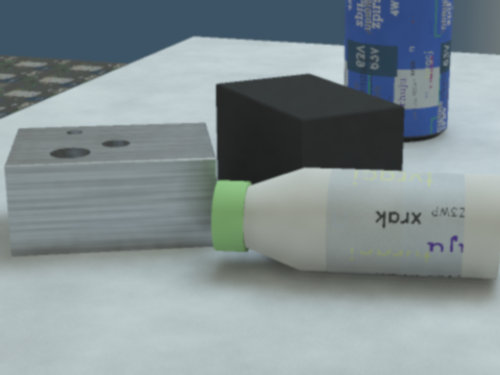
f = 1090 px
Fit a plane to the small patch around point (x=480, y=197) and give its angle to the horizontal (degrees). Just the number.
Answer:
38
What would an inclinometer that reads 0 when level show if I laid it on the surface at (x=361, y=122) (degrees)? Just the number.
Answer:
90
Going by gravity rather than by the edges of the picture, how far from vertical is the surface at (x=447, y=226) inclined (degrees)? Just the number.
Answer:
17
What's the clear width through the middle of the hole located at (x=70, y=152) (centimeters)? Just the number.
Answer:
2
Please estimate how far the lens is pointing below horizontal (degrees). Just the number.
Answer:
18
